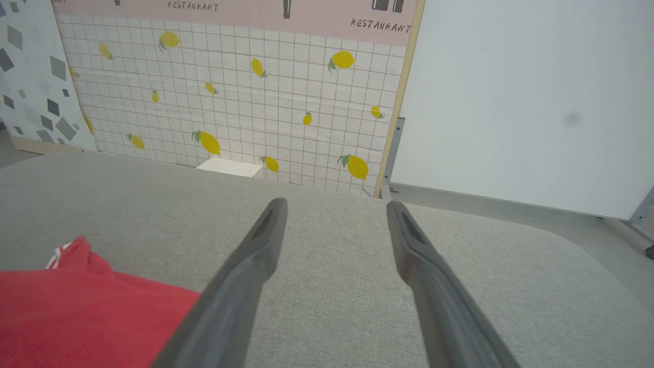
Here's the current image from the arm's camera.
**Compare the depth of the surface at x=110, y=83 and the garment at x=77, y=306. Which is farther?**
the surface at x=110, y=83

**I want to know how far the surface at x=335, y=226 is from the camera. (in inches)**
14.4 inches

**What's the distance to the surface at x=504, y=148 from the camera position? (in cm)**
100.7 centimeters

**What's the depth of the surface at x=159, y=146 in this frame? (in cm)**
105.4 centimeters

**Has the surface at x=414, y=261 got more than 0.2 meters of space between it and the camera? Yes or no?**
no

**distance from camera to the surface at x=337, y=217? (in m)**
0.387 meters

